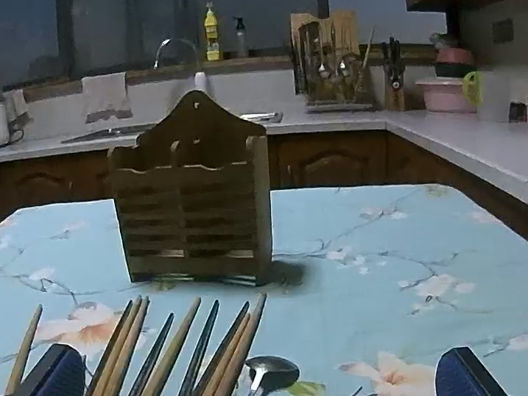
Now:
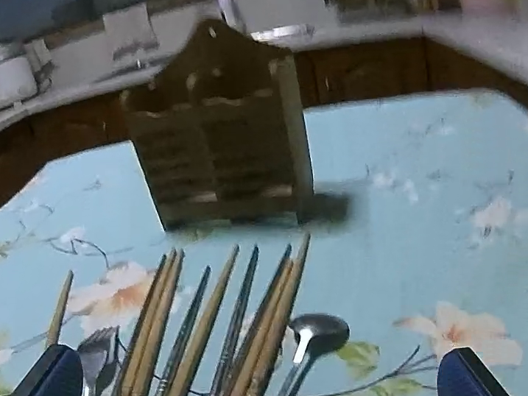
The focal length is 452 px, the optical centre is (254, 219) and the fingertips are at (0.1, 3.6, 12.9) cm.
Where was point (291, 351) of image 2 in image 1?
[246, 385]
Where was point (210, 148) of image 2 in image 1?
[184, 208]
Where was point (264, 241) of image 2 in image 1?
[224, 296]
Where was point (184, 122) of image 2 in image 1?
[164, 181]
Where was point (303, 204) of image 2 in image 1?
[262, 268]
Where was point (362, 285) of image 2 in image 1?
[312, 336]
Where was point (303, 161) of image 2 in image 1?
[265, 231]
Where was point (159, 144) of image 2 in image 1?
[137, 199]
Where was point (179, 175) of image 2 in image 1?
[152, 230]
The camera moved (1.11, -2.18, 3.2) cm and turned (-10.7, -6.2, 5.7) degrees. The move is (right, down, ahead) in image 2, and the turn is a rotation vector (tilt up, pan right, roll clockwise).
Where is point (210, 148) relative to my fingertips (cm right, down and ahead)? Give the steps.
Same point in image 1: (184, 208)
Lens distortion: small
Without the rotation = (184, 208) rotated by (10.7, 6.2, -5.7) degrees = (228, 128)
Shift in y = 128 − 148 = -20 px
Pixels from centre = 128 − 219 = -91 px
Depth = (focal length × move down − pixels from centre × move ahead) / shift = (452 × (-2.18) − (-91) × 3.2) / (-20) = (-985.36 − (-291.2)) / (-20) = -694.16 / (-20) = 34.7 cm
Right of the camera = (x − centre x) × depth / focal length = (210 − 254) × 34.7 / 452 = -3.4 cm
Down from the camera = (y − centre y) × depth / focal length = (148 − 219) × 34.7 / 452 = -5.5 cm
From the fingertips = (right, down, depth) − fingertips = (-3.4, -5.5, 34.7) − (0.1, 3.6, 12.9) = (-3.5, -9.1, 21.8) cm
Between the fingers? no
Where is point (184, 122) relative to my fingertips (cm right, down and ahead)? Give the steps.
Same point in image 1: (164, 181)
Lens distortion: too large to triangulate
Depth by eye ≈ 34.0 cm
Right of the camera ≈ -5.4 cm
Down from the camera ≈ -7.5 cm
From the fingertips = (right, down, depth) − fingertips = (-5.4, -7.5, 34.0) − (0.1, 3.6, 12.9) = (-5.5, -11.1, 21.1) cm
Between the fingers? no
